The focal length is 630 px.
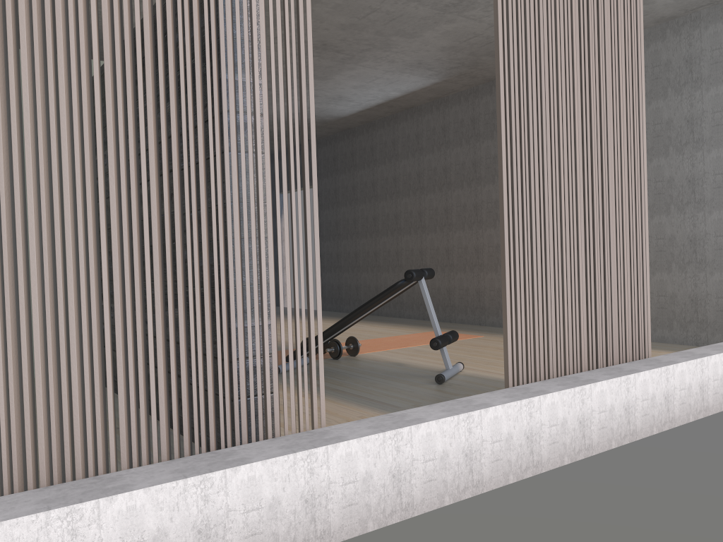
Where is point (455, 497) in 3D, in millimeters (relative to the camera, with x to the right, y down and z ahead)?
(334, 808, 2237)

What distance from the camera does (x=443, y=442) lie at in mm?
2207

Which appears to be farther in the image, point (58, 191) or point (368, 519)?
point (368, 519)

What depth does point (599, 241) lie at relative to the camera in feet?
10.1

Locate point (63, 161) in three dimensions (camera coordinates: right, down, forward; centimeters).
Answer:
(-81, -30, 170)

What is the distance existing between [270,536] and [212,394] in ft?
1.49

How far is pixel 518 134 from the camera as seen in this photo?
2.74 meters

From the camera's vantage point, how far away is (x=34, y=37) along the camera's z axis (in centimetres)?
166

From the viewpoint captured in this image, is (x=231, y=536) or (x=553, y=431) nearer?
(x=231, y=536)

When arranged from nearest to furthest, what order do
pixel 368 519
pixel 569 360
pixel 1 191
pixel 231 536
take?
pixel 1 191, pixel 231 536, pixel 368 519, pixel 569 360

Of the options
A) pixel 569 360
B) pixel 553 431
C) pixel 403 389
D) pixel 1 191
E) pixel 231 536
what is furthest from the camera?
pixel 403 389

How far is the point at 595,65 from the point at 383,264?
584cm

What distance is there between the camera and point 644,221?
3299 mm

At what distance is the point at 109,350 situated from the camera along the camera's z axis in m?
1.76

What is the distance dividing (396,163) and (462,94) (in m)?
1.44

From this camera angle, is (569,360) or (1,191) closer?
(1,191)

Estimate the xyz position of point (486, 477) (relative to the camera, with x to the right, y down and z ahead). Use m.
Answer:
(0.47, 0.77, 2.33)

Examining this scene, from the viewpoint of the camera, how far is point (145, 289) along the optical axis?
11.4ft

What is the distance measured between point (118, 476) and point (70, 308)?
48 centimetres

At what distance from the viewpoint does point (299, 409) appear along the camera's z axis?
2131 millimetres

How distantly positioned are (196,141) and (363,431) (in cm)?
148

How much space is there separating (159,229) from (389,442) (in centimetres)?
100

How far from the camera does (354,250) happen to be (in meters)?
9.37
